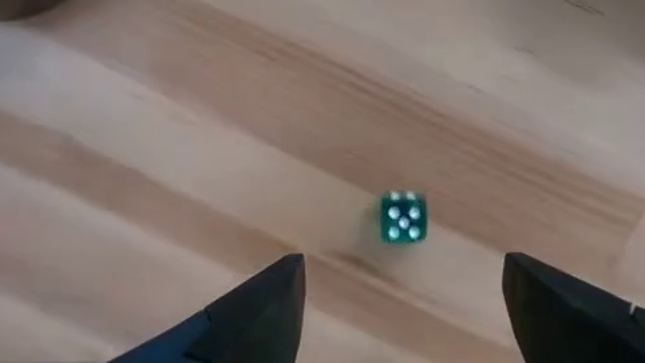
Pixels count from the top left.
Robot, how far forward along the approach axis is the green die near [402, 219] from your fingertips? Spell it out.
Four centimetres.
